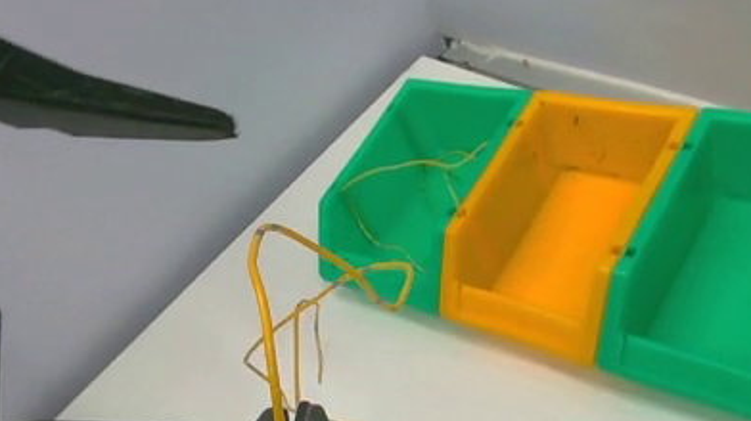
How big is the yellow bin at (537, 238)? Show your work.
Actual size ≈ 18.1 cm
Edge pixels: (504, 333), (601, 100)
Size in pixels = √((601 − 504)² + (333 − 100)²) = 252 px
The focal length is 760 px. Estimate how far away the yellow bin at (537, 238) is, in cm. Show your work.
Distance = focal length × actual size / size in pixels = 760 × 18.1 / 252 = 54.6 cm
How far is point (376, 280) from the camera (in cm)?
61.4
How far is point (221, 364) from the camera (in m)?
0.661
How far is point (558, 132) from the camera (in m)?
0.575
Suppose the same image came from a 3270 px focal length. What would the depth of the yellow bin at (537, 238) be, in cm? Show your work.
Distance = focal length × actual size / size in pixels = 3270 × 18.1 / 252 = 234.9 cm
